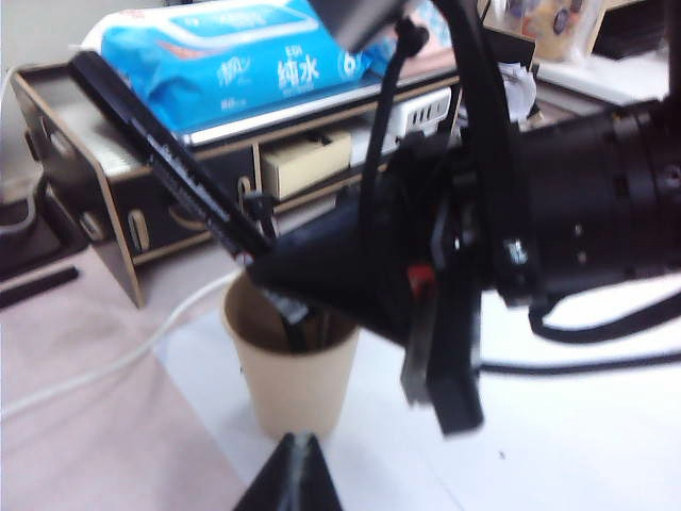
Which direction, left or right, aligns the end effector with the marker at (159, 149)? left
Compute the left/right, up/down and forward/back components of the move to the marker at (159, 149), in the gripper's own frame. 6.6 cm to the left, then 2.4 cm up, then 12.0 cm forward
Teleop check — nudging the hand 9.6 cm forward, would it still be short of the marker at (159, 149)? yep
